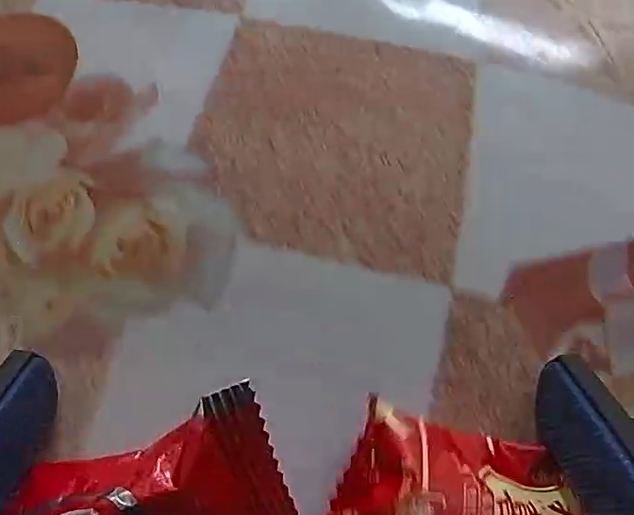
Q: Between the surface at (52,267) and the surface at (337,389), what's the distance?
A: 0.067 m
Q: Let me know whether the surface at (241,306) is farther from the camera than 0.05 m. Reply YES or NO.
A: YES
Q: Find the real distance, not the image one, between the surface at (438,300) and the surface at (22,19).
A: 0.138 m
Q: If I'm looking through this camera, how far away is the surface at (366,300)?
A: 0.120 m
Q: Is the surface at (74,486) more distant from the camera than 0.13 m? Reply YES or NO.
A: NO
